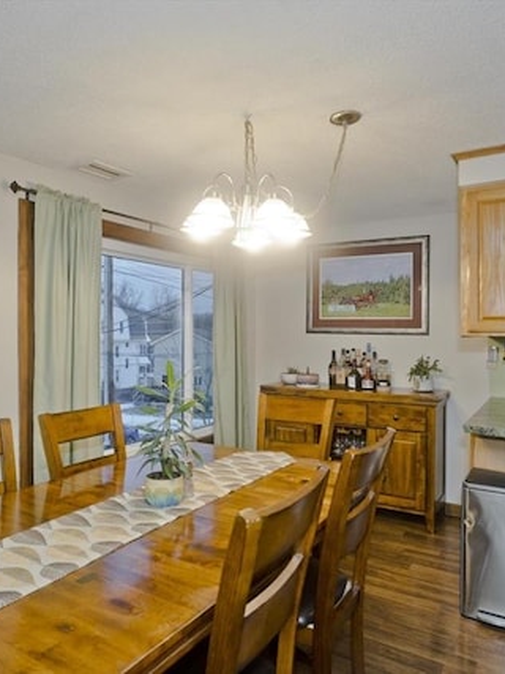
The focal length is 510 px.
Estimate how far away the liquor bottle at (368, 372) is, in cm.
420.3
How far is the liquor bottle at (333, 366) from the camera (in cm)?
439.1
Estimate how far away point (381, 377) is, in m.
4.285
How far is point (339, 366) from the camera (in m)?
4.367
